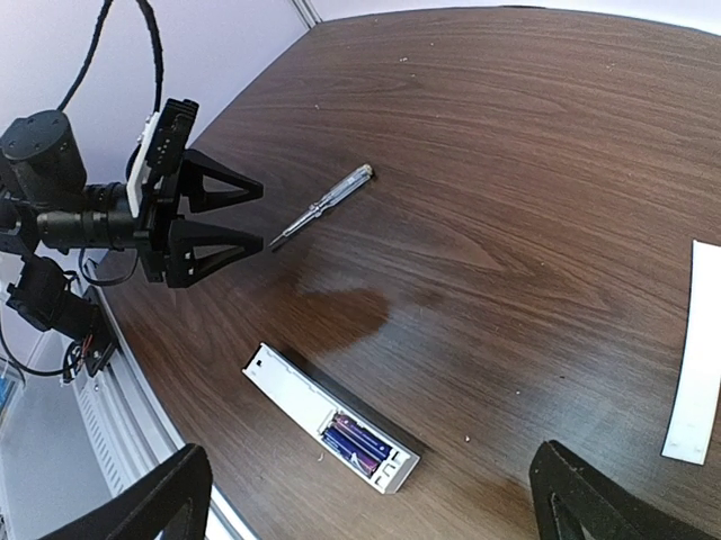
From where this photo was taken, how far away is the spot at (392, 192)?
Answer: 351mm
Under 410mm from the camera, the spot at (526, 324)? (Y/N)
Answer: Y
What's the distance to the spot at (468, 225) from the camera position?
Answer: 297mm
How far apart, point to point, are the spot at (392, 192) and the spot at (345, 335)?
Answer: 141mm
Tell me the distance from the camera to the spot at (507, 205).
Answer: 291mm
